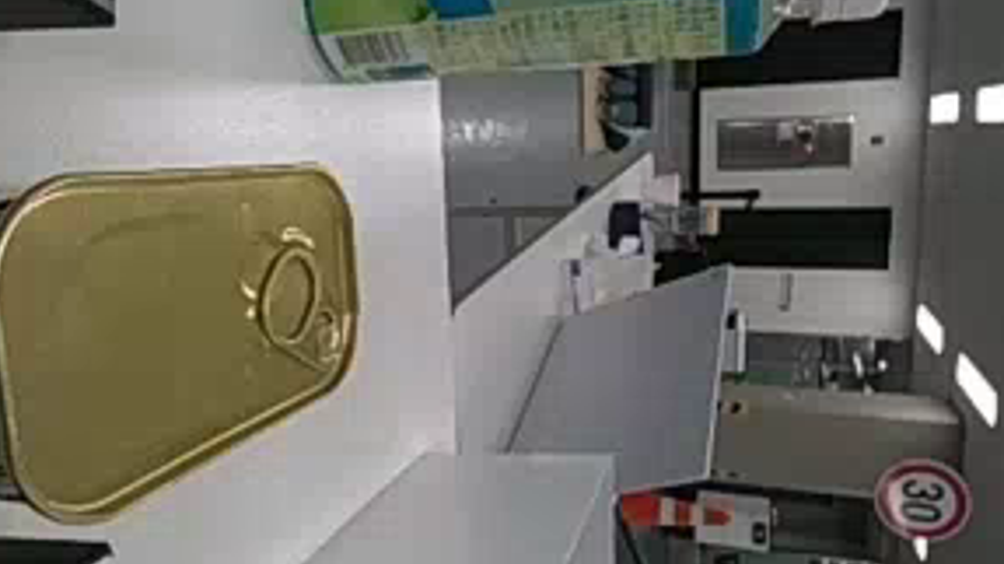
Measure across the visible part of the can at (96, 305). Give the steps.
True size: about 5.6 cm
Edge pixels: (91, 175), (105, 515)
Apparent size = sqrt((105 - 91)^2 + (515 - 175)^2) = 340 px
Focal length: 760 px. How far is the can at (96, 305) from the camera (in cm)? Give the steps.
Distance = focal length * true size / apparent size = 760 * 5.6 / 340 = 12.5 cm
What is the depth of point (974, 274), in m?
6.905
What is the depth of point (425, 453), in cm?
35.7
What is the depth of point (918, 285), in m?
9.414
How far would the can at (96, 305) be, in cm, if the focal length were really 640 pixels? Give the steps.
Distance = focal length * true size / apparent size = 640 * 5.6 / 340 = 10.5 cm
